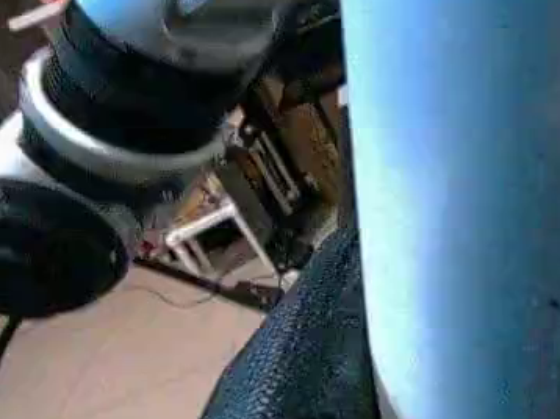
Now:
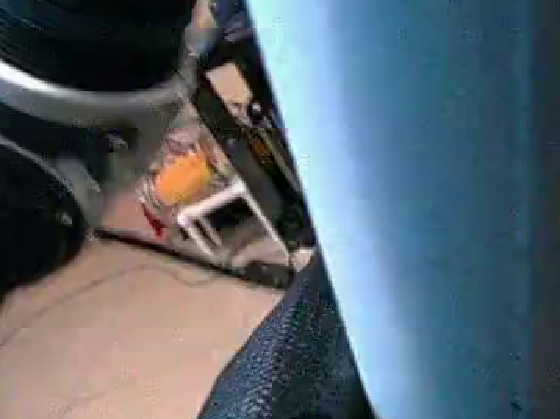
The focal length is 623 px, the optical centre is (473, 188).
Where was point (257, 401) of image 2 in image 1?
on the gripper
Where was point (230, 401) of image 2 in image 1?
on the gripper
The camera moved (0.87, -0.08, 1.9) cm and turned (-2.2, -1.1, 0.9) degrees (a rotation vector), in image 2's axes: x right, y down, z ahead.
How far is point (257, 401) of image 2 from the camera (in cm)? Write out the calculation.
Match in image 1: it moves with the camera, so can't triangulate
Depth by eye: about 6.6 cm
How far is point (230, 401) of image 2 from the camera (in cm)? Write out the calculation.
Match in image 1: it moves with the camera, so can't triangulate
Depth by eye: about 6.8 cm
